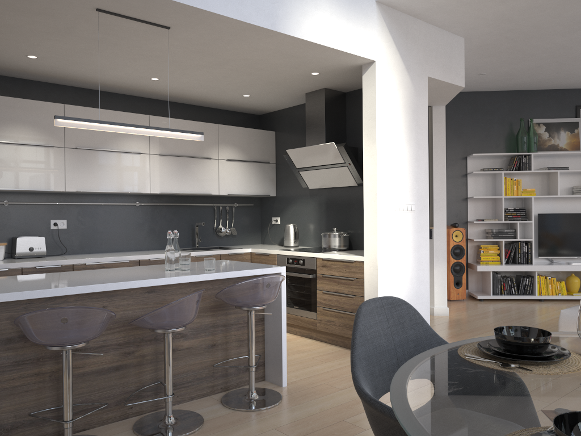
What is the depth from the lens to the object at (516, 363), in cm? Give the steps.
Edge pixels: (461, 356), (571, 354)
True span across the line of sight ≈ 33.1 cm
Span in the image = √((571 − 461)² + (356 − 354)²) = 110 px
Focal length ≈ 500 px
Depth = focal length × true span ÷ span in the image = 500 × 33.1 ÷ 110 = 150.5 cm
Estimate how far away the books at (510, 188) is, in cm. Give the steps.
Edge pixels: (510, 178), (509, 195)
True span across the line of sight ≈ 24.8 cm
Span in the image = √((510 − 509)² + (195 − 178)²) = 17 px
Depth = focal length × true span ÷ span in the image = 500 × 24.8 ÷ 17 = 729.4 cm
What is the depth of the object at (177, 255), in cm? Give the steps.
Edge pixels: (176, 230), (176, 270)
True span across the line of sight ≈ 26.8 cm
Span in the image = 270 − 230 = 40 px
Depth = focal length × true span ÷ span in the image = 500 × 26.8 ÷ 40 = 335.0 cm
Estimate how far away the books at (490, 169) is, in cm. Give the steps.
Edge pixels: (480, 169), (503, 169)
True span across the line of sight ≈ 33.5 cm
Span in the image = 503 − 480 = 23 px
Depth = focal length × true span ÷ span in the image = 500 × 33.5 ÷ 23 = 728.3 cm
